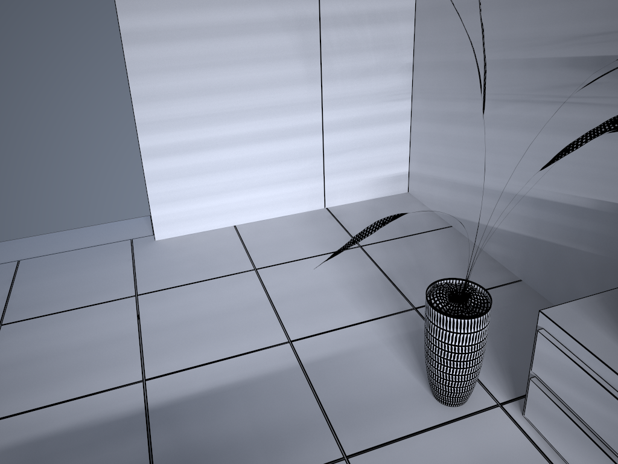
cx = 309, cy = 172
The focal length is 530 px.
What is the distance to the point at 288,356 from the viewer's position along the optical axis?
219 centimetres

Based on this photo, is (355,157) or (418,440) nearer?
(418,440)

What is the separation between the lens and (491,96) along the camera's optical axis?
262 centimetres

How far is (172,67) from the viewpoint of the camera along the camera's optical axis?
2.80m

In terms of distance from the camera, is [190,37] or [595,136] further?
[190,37]

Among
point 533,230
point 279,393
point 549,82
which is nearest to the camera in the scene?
point 279,393

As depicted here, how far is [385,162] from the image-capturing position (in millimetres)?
3460

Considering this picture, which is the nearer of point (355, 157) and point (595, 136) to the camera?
point (595, 136)

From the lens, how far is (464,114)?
112 inches

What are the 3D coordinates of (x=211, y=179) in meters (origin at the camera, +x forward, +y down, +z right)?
(3.10, 0.04, -0.57)

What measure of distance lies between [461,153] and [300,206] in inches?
41.1

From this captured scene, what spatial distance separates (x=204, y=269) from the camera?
9.23 feet

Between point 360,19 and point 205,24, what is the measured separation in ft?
2.91

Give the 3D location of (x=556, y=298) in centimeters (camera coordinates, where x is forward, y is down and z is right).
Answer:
(241, 57, 112)

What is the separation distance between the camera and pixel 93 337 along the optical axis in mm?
2341

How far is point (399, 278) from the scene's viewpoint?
267 centimetres

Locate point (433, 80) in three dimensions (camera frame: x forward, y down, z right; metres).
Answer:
(3.10, -0.54, 0.72)

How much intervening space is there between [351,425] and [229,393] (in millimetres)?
477

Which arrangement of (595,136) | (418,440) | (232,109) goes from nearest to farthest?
1. (595,136)
2. (418,440)
3. (232,109)

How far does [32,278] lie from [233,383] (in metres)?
1.40

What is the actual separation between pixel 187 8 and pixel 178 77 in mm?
357

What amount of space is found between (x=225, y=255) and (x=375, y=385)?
3.98ft

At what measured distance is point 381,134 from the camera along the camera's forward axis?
11.1ft
